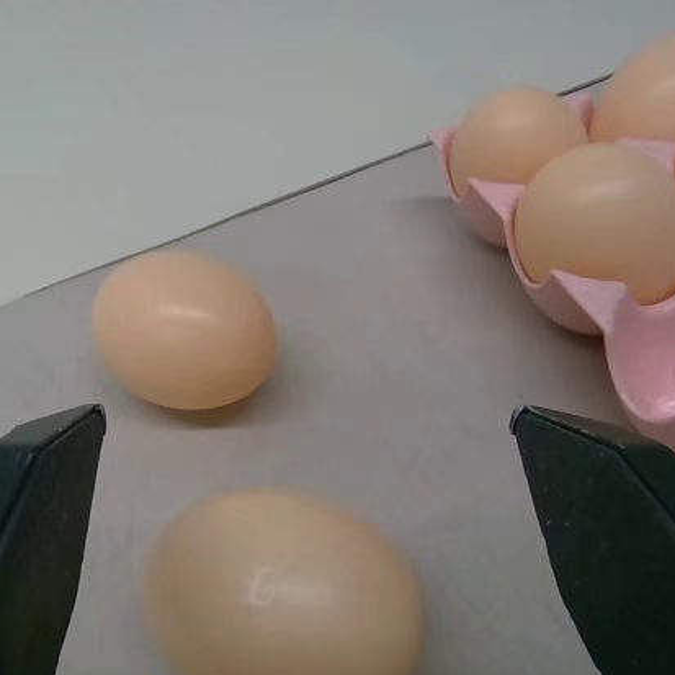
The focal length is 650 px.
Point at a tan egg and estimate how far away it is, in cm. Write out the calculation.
Location: (185, 330)
Edge pixels: (93, 330), (275, 330)
Apparent size = 275 − 93 = 182 px
Real size ≈ 4.5 cm
Depth = focal length × real size ÷ apparent size = 650 × 4.5 ÷ 182 = 16.1 cm
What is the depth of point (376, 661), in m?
0.103
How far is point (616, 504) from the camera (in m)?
0.076
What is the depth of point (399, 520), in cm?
14.2
